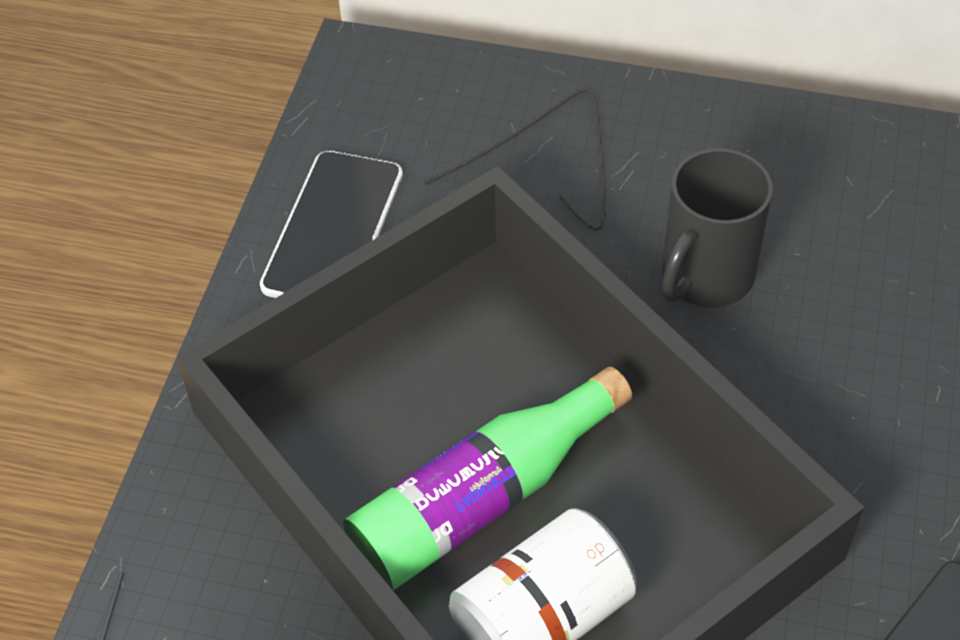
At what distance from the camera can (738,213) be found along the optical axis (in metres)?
1.238

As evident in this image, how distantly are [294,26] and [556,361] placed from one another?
56.51 inches

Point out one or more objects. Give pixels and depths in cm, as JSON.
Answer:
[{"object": "mug", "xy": [712, 245], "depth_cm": 117.0}, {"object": "bottle", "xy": [477, 480], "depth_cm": 107.0}]

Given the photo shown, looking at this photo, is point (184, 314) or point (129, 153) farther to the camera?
point (129, 153)

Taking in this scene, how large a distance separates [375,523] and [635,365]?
25.4 cm

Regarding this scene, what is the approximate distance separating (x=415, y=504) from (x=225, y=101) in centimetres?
145.9

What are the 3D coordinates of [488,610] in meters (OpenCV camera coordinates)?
(0.006, 0.188, 0.992)

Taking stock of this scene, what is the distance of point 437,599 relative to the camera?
107.9 cm

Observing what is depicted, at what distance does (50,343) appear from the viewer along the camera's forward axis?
83.41 inches

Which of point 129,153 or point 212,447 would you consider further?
point 129,153

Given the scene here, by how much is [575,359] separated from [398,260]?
0.159 m

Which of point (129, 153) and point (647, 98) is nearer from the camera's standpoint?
point (647, 98)

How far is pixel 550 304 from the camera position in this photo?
1.232 m

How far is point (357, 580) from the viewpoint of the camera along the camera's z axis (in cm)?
101.0

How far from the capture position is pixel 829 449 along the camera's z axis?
114.9 cm

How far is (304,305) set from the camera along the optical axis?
115.7cm

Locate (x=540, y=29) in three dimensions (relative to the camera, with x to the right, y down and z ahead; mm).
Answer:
(59, -283, 1489)

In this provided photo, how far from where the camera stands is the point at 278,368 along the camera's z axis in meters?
1.190
